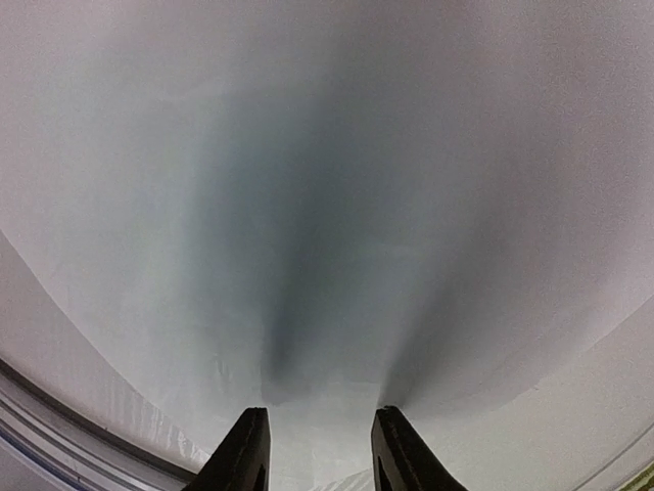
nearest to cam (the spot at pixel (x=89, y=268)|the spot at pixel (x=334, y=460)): The spot at pixel (x=89, y=268)
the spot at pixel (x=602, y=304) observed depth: 0.089 meters
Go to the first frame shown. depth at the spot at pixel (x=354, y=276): 0.093 meters
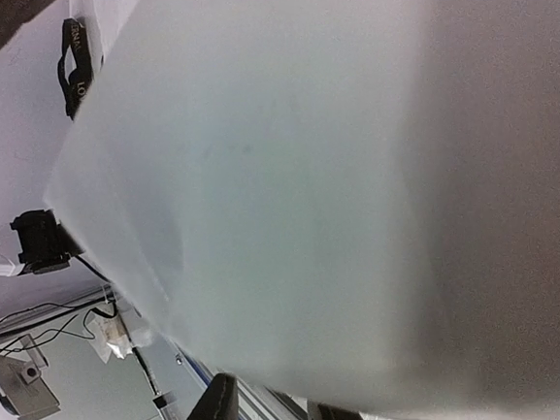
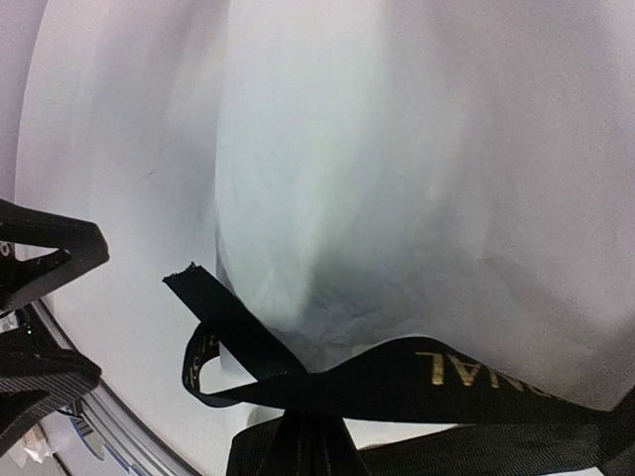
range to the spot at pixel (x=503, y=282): 0.105 meters
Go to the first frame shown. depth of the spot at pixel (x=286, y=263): 0.093 meters
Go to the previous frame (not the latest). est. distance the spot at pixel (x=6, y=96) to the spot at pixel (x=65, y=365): 0.734 meters
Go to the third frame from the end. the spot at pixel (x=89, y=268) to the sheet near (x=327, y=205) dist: 0.082 meters
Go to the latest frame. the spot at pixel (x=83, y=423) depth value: 0.307 meters
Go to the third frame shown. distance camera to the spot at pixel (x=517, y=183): 0.099 meters
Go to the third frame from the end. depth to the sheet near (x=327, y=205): 0.086 meters
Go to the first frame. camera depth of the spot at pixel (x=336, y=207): 0.086 meters
